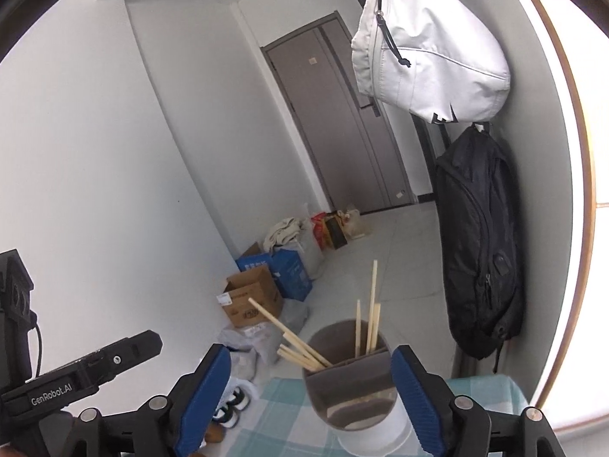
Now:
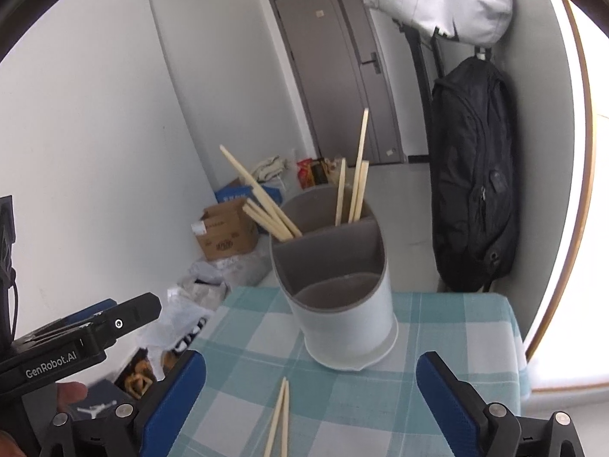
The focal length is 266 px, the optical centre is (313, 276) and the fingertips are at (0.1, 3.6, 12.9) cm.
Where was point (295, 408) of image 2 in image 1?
out of view
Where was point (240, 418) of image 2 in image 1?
out of view
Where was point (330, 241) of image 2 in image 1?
[352, 370]
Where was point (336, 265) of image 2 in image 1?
[359, 385]
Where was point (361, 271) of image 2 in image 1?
[380, 390]
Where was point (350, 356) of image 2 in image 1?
[374, 449]
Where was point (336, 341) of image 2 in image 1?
[362, 439]
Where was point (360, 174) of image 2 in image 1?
[373, 314]
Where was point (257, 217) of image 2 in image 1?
[288, 358]
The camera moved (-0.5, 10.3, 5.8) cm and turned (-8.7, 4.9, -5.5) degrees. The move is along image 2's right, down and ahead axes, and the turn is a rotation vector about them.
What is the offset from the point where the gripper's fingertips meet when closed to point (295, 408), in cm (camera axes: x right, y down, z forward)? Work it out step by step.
In image 1: out of view, so can't triangulate
Depth ≈ 26.5 cm
Right of the camera ≈ -1.9 cm
Down from the camera ≈ 14.4 cm
Offset = (right, down, depth) - fingertips = (-1.9, 14.4, 26.5) - (0.1, 3.6, 12.9) = (-2.0, 10.8, 13.6) cm
Between the fingers? no
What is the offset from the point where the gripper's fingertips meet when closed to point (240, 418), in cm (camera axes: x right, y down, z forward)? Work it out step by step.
In image 1: out of view, so can't triangulate
Depth ≈ 26.5 cm
Right of the camera ≈ -8.3 cm
Down from the camera ≈ 16.3 cm
Offset = (right, down, depth) - fingertips = (-8.3, 16.3, 26.5) - (0.1, 3.6, 12.9) = (-8.4, 12.7, 13.6) cm
Between the fingers? no
